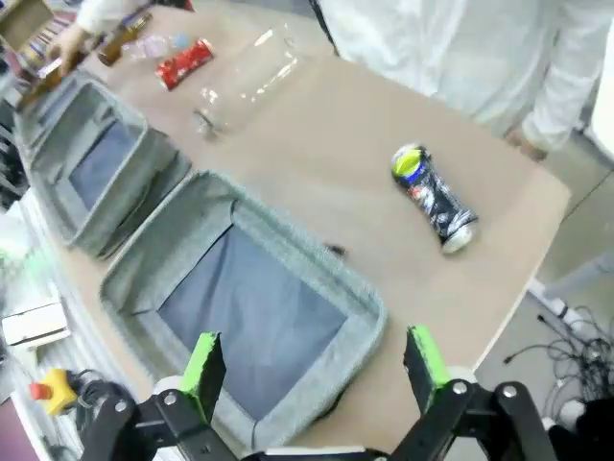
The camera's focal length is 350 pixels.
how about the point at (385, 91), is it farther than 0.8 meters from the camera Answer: no
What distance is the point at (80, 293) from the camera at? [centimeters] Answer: 47.8
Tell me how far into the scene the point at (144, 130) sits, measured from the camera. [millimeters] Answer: 427
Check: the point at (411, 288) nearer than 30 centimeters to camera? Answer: no
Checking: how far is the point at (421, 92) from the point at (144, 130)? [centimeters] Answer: 43.2
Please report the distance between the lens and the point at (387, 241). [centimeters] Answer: 41.5
